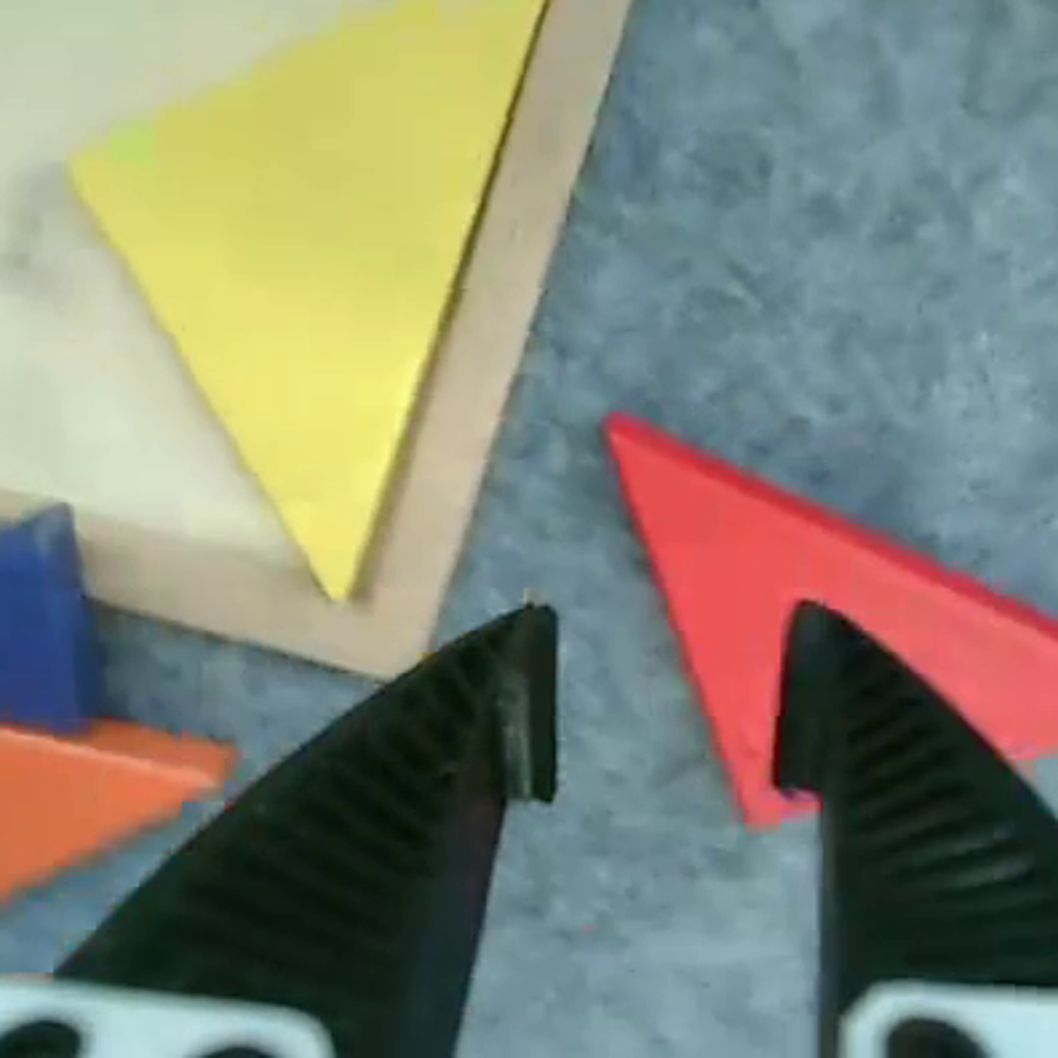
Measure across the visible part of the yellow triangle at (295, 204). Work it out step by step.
Actual span ≈ 4.5 cm
Endpoints: (103, 141), (461, 259)
Apparent span = √((461 - 103)² + (259 - 141)²) = 377 px
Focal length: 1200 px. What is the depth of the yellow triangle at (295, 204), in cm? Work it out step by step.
Depth = focal length · actual span / apparent span = 1200 · 4.5 / 377 = 14.3 cm
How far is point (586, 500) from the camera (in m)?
0.17
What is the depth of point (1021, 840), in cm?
9.2
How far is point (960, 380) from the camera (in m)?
0.17
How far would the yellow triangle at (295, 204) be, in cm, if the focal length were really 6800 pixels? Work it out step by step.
Depth = focal length · actual span / apparent span = 6800 · 4.5 / 377 = 81.2 cm
